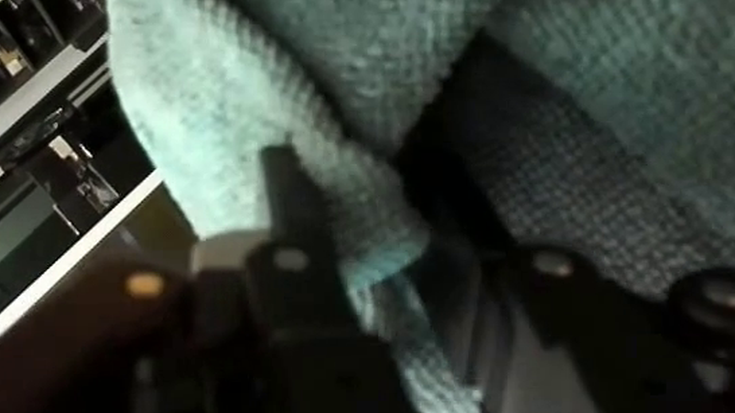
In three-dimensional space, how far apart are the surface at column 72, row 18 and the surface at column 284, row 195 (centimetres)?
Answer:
Roughly 585 centimeters.
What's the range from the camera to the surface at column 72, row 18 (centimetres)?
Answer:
Roughly 563 centimeters.
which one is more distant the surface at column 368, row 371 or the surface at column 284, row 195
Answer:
The surface at column 284, row 195.
